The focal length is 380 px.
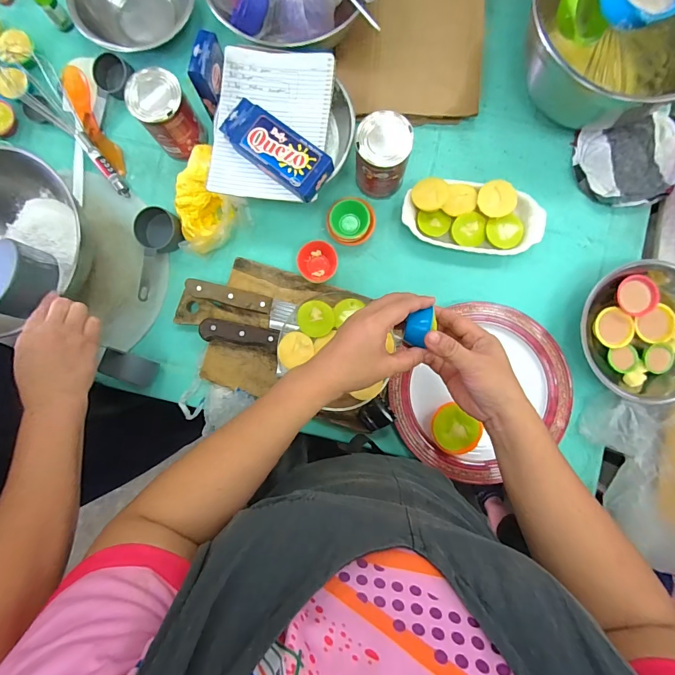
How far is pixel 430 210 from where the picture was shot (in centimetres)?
53.6

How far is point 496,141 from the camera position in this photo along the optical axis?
1.904 ft

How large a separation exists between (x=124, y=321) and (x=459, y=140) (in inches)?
23.06

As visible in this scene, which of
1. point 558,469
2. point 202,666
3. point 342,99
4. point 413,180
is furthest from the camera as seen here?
point 413,180

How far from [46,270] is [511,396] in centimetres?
55.1

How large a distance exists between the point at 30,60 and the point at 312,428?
68.3 centimetres

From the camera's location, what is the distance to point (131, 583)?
0.238 meters

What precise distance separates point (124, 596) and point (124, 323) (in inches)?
17.06

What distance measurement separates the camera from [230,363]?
0.551m

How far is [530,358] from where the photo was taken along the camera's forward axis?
1.756ft

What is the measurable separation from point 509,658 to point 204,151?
0.624 meters

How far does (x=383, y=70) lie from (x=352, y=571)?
65.6cm

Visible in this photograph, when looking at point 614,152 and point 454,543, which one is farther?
point 614,152

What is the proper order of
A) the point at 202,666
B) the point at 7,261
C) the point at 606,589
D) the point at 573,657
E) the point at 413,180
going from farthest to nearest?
the point at 413,180 > the point at 7,261 > the point at 606,589 > the point at 573,657 > the point at 202,666

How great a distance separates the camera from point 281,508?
0.272 metres

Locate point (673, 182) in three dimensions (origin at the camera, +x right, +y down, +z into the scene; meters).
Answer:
(0.486, -0.225, 0.544)

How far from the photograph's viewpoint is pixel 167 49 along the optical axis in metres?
0.587

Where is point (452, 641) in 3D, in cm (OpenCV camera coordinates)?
(5.9, 15.7, 19.4)

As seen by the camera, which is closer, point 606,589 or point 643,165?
point 606,589

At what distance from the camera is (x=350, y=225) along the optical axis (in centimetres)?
55.1

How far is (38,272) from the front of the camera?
0.452 m

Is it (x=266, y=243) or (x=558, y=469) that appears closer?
(x=558, y=469)

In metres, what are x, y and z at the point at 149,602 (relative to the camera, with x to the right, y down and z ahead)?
(-0.115, 0.162, 0.229)
